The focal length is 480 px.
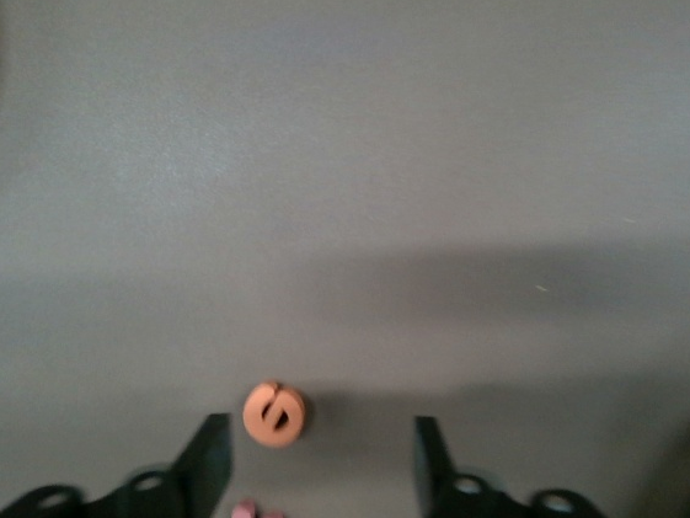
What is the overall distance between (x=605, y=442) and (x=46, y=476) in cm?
25.1

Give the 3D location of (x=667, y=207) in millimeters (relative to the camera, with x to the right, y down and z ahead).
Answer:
(130, -21, 187)

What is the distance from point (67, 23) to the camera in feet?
0.66

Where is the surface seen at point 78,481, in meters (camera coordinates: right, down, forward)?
(-0.123, 0.103, 0.219)

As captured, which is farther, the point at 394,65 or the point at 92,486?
the point at 92,486

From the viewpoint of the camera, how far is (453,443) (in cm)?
20.3

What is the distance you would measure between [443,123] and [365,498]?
165mm

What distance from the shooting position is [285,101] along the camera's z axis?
0.20m

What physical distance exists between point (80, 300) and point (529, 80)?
21.2cm

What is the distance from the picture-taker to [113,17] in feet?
0.65

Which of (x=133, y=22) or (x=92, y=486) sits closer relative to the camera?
(x=133, y=22)

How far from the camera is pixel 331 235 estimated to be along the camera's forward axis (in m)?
0.20

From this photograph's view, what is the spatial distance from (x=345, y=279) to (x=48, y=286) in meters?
0.13

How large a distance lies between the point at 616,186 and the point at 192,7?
18.7 centimetres

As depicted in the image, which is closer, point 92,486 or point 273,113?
point 273,113

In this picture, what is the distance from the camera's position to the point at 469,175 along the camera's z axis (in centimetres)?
19.3

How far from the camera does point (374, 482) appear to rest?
20.7cm

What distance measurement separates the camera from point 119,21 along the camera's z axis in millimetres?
199

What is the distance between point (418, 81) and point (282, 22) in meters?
0.06

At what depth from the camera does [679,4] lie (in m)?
0.18

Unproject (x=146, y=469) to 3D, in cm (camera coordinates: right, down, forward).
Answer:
(-9.0, 9.5, 21.4)
